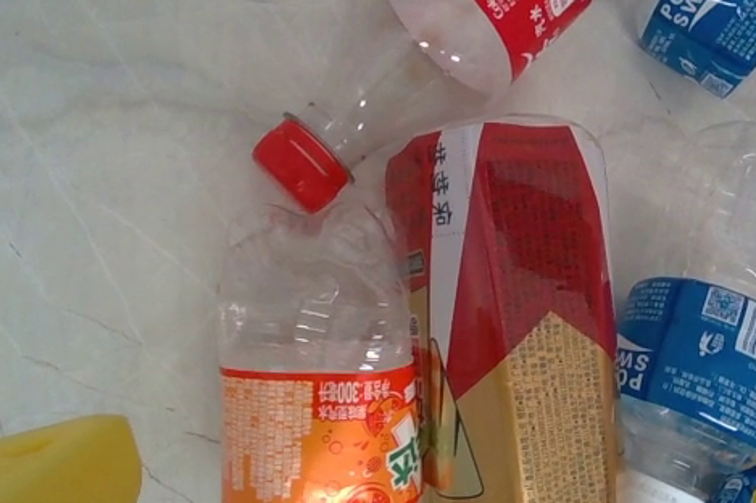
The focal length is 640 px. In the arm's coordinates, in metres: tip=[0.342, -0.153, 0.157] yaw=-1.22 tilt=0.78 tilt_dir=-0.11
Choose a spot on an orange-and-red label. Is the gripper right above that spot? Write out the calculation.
Orange-and-red label: pixel (319, 447)
Spot straight below the gripper: (326, 408)
Error right in the picture ≈ 0.000 m
Error up in the picture ≈ -0.009 m
Picture right, in the arm's axes = (cos(yaw), sin(yaw)) = (cos(-1.22), sin(-1.22)) = (0.344, -0.939)
Picture up, in the arm's axes = (-sin(yaw), cos(yaw)) = (0.939, 0.344)
Move = error right × picture right + error up × picture up = 0.000 × (0.344, -0.939) + (-0.009) × (0.939, 0.344) = (-0.008, -0.003) m
Target = tip + move = (0.342, -0.153) + (-0.008, -0.003) = (0.334, -0.156) m
Distance to move = √((-0.008)² + (-0.003)²) = 0.009 m
Lined up (within 0.02 m)? 0.009 < 0.02, so yes
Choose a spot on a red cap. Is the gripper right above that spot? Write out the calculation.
Red cap: pixel (290, 153)
Spot straight below the gripper: (326, 408)
Error right in the picture ≈ -0.009 m
Error up in the picture ≈ 0.075 m
Picture right, in the arm's axes = (cos(yaw), sin(yaw)) = (cos(-1.22), sin(-1.22)) = (0.344, -0.939)
Picture up, in the arm's axes = (-sin(yaw), cos(yaw)) = (0.939, 0.344)
Move = error right × picture right + error up × picture up = -0.009 × (0.344, -0.939) + 0.075 × (0.939, 0.344) = (0.067, 0.034) m
Target = tip + move = (0.342, -0.153) + (0.067, 0.034) = (0.409, -0.119) m
Distance to move = √(0.067² + 0.034²) = 0.075 m
Lined up (within 0.02 m)? 0.075 ≥ 0.02, so no
